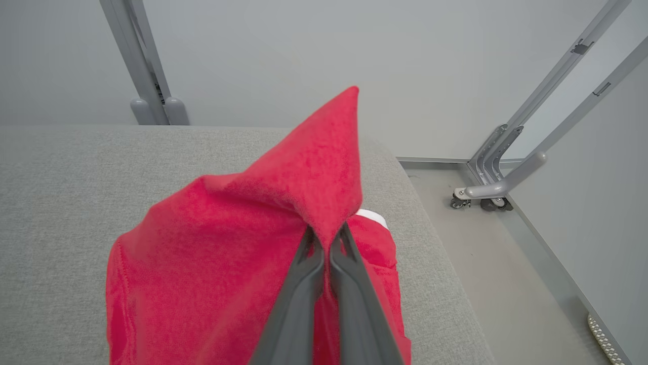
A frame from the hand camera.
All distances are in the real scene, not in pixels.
line length pixel (581, 91) to pixel (62, 132)	116.2 cm
nearest to cam (pixel (594, 150)|pixel (52, 27))	Pixel (52, 27)
distance camera to pixel (219, 82)	55.5 cm
pixel (600, 294) distance to camera	53.5 cm
pixel (62, 132) camera range	30.8 cm
depth at pixel (581, 91)	67.9 cm
